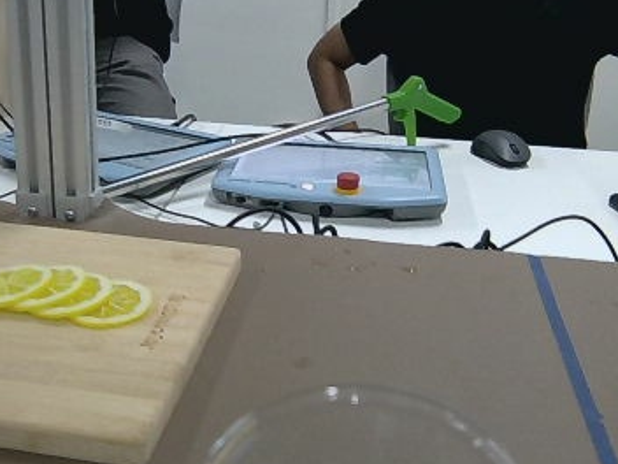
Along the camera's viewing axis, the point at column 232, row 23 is 2517 mm out.
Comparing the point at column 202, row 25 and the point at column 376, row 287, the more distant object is the point at column 202, row 25.
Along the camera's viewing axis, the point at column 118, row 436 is 411 mm out.
